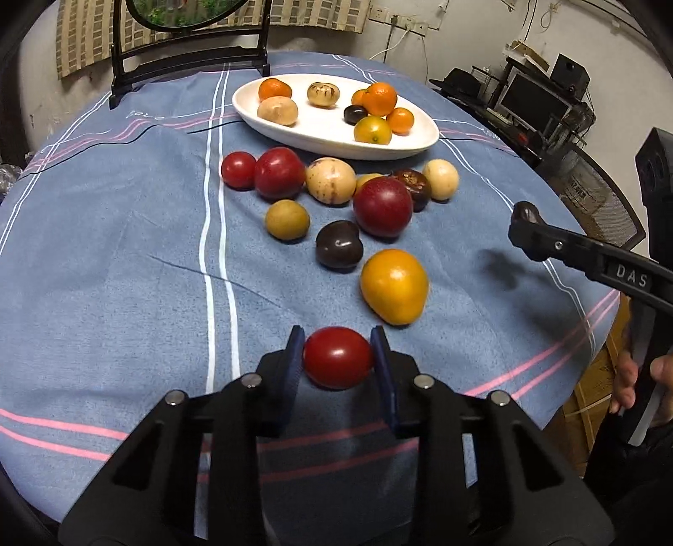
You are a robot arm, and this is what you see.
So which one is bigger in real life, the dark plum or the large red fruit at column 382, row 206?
the large red fruit
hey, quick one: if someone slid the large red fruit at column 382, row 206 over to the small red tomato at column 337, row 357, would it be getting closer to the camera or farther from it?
closer
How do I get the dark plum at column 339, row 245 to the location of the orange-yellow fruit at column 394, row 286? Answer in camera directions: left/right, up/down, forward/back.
right: 2.7 cm / down: 2.2 cm / back: 2.3 cm
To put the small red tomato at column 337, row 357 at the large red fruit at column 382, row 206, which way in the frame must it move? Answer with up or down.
up
